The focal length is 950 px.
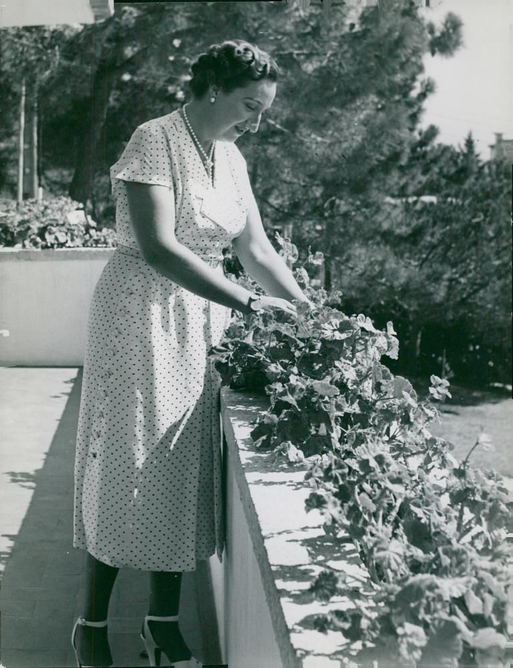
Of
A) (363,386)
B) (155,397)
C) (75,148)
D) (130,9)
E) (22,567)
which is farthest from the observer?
(75,148)

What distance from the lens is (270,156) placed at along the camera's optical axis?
984 cm

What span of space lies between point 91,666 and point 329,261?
8.56 m

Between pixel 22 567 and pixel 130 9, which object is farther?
pixel 130 9

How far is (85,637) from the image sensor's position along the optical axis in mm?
2340

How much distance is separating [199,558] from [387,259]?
875 cm

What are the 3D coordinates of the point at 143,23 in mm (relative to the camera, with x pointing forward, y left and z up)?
(9461, 1121, 3097)

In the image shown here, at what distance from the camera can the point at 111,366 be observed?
215 centimetres

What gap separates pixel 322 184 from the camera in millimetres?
10328

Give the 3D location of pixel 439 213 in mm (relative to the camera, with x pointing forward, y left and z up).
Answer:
(11031, -2129, 1400)

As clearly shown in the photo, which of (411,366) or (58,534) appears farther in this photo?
(411,366)

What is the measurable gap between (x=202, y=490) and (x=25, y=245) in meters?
6.67

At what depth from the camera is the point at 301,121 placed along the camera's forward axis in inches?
387

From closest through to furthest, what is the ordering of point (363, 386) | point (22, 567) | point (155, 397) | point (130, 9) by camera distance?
point (363, 386), point (155, 397), point (22, 567), point (130, 9)

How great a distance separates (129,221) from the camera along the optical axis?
2.12m

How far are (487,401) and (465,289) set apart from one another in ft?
6.90

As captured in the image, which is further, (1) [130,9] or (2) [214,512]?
(1) [130,9]

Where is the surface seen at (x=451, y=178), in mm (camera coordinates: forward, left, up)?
(11016, -2258, 1801)

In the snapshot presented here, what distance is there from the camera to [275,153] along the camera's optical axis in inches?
388

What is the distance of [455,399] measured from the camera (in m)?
12.6

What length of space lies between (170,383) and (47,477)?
2.80m

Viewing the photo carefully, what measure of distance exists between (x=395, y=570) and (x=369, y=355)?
849mm

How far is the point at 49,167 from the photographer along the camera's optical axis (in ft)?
39.2
